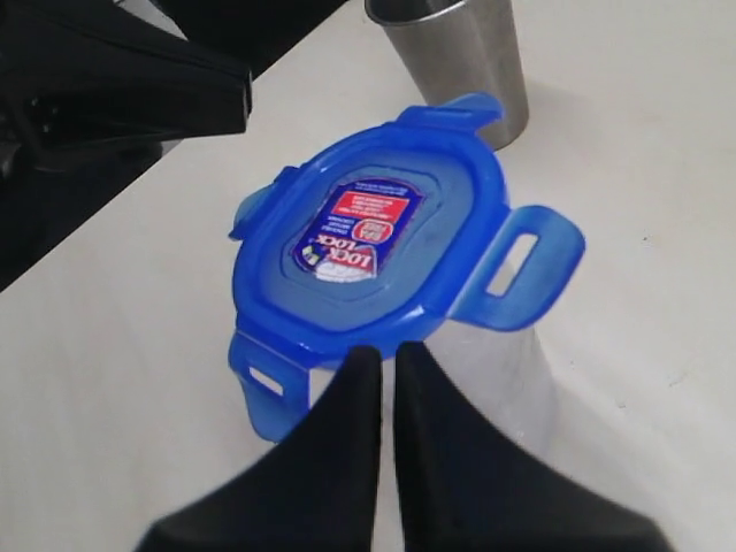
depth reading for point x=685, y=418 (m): 0.26
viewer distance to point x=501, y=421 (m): 0.24
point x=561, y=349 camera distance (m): 0.30
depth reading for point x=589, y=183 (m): 0.36
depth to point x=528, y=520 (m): 0.06
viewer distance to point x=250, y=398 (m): 0.17
